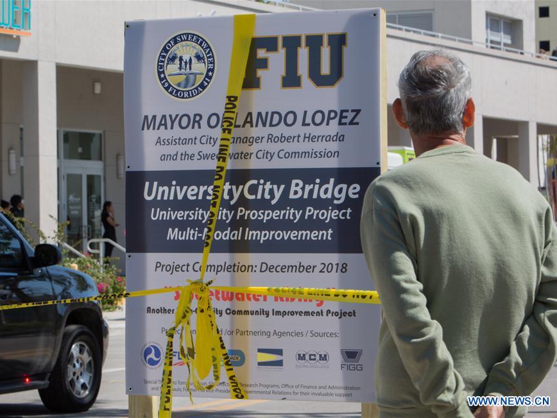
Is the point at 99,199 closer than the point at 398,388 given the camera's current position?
No

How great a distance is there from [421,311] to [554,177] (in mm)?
778

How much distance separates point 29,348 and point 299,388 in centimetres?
389

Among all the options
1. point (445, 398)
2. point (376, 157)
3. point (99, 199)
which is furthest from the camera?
point (99, 199)

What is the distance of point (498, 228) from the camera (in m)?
2.84

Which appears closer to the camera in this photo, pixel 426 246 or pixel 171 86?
pixel 426 246

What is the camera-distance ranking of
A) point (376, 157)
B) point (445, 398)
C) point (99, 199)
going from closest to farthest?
point (445, 398) < point (376, 157) < point (99, 199)

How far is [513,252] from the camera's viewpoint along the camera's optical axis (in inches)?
112

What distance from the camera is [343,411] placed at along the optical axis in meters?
8.63

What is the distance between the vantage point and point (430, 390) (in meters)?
2.68

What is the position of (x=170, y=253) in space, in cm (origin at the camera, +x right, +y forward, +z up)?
(-56, 495, -23)

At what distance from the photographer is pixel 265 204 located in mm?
4828

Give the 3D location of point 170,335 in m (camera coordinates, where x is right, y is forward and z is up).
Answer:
(-0.55, 4.84, -0.64)

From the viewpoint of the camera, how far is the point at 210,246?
486 cm

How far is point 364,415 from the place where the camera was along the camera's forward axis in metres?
4.88

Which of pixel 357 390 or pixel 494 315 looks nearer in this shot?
pixel 494 315

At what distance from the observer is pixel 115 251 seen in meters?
26.2

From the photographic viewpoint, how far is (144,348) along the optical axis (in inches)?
196

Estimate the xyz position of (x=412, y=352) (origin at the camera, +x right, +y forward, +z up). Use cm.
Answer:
(38, 269, -40)

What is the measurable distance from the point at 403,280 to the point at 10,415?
6656 millimetres

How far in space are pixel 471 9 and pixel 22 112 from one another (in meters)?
21.1

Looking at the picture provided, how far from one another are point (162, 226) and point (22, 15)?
1644 centimetres

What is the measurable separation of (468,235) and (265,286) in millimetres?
2128
